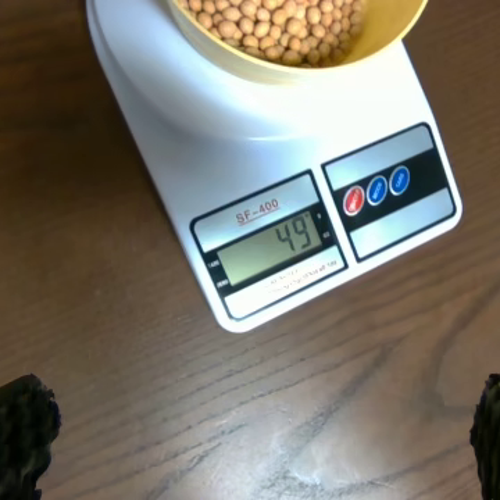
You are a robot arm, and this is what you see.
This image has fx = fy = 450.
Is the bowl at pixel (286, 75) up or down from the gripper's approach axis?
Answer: Move up.
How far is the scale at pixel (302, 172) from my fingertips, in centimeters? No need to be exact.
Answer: Roughly 15 cm.
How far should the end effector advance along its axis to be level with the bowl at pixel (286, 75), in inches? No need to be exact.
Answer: Something like 4 in.
